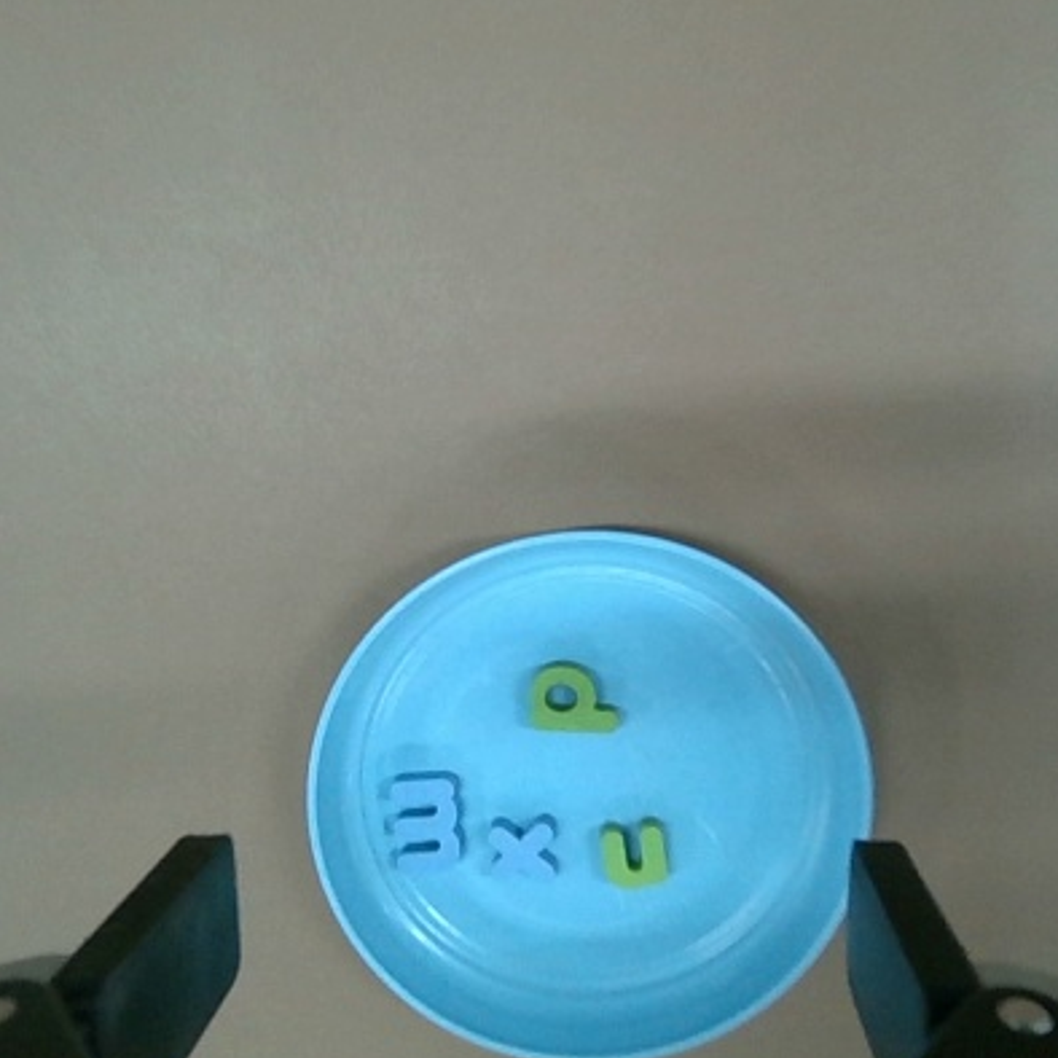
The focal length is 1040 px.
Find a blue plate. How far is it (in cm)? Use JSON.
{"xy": [589, 782], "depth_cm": 39.0}
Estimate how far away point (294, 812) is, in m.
0.394
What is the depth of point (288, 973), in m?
0.402
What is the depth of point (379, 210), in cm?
36.6
